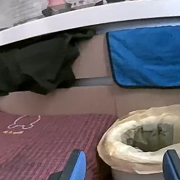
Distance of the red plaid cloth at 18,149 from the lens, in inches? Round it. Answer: Roughly 21in from the viewpoint.
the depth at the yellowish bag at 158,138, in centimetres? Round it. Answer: 56cm from the camera.
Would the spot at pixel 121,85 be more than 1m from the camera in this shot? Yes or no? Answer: No
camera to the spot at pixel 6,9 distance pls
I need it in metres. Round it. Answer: Depth: 1.37m.
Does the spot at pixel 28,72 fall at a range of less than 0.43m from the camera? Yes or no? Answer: No
